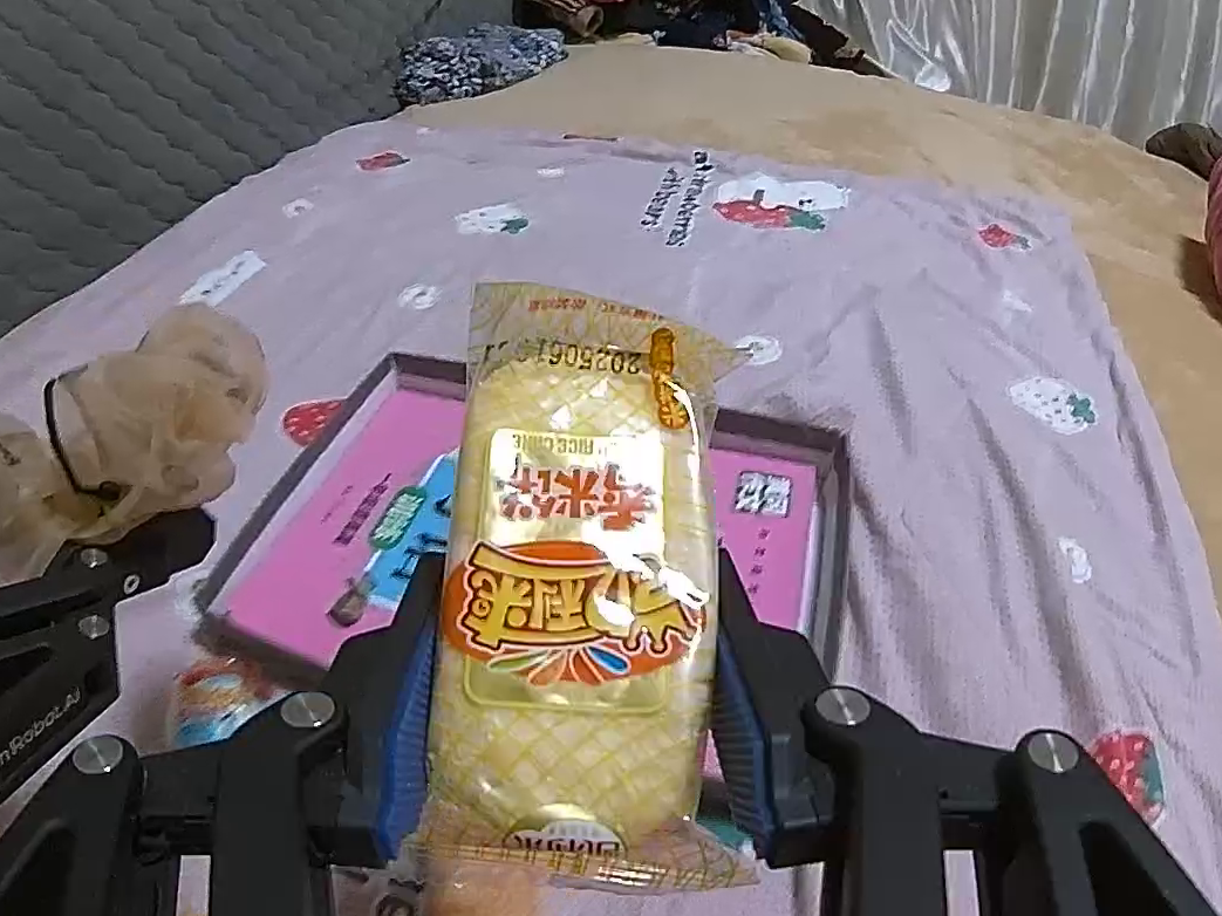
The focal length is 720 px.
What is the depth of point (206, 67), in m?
0.82
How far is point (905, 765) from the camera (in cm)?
6.4
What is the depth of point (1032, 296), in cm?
57.8
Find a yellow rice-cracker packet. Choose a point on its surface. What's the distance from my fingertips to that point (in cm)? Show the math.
Where the fingertips would meet: at (583, 584), depth ≈ 12.9 cm
Yellow rice-cracker packet: at (574, 663), depth ≈ 9.1 cm
Ahead = object depth − fingertip depth = 9.1 − 12.9 = -3.8 cm
Right of the fingertips ≈ -0.2 cm
Down from the fingertips ≈ 0.1 cm
Straight-line distance = √(ahead² + right² + down²) = √((-3.8)² + (-0.2)² + 0.1²) = 3.8 cm
